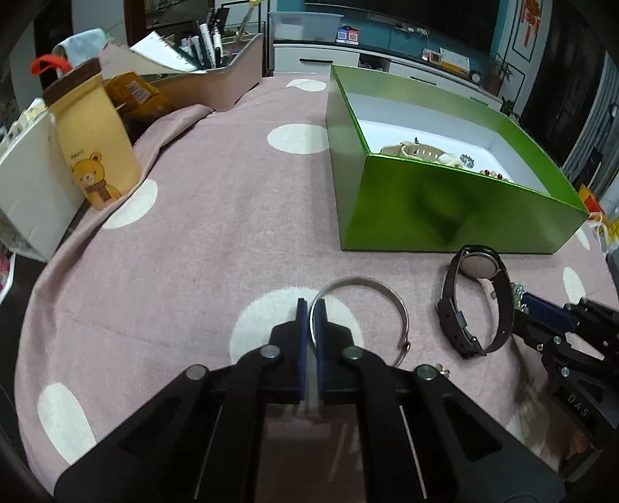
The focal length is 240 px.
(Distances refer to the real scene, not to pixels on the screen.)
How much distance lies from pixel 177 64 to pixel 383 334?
34.6 cm

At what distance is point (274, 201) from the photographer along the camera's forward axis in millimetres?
177

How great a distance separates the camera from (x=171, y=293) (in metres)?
0.128

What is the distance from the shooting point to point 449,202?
0.115m

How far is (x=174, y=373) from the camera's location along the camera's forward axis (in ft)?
0.331

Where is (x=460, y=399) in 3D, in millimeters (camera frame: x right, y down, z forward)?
(46, 47, 50)

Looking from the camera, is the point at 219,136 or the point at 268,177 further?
the point at 219,136

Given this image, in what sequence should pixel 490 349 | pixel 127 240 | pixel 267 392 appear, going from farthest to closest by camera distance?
pixel 127 240
pixel 490 349
pixel 267 392

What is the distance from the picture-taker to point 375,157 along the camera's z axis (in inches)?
3.78

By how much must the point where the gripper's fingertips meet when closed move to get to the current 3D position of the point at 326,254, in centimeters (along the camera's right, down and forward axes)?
(1.1, -2.9, 2.3)

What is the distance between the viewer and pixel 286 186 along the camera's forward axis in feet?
0.619

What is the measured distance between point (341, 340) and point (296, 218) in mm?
101

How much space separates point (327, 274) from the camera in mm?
144

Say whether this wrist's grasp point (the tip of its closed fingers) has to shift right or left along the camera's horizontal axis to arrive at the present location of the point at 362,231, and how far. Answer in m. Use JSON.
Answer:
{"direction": "right", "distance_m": 0.032}

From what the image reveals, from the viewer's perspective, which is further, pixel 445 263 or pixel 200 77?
pixel 200 77

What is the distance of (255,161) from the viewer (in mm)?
207

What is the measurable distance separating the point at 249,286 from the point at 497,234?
0.181 meters

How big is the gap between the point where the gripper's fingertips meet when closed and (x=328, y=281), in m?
0.021

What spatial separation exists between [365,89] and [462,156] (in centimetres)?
14.9

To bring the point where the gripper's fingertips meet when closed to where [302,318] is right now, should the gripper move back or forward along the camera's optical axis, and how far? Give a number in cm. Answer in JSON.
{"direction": "back", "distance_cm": 2.6}

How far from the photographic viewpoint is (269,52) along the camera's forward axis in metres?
1.295

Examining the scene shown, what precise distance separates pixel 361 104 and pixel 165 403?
317 mm

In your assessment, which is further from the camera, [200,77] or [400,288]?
[200,77]

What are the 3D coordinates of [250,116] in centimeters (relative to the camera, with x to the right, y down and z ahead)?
(-7.6, -16.5, 26.7)

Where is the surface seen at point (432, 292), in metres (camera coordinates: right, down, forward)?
(0.081, 0.031, 0.140)

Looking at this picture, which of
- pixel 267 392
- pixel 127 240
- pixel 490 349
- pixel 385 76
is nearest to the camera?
pixel 267 392

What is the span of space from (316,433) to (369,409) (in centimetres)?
6.3
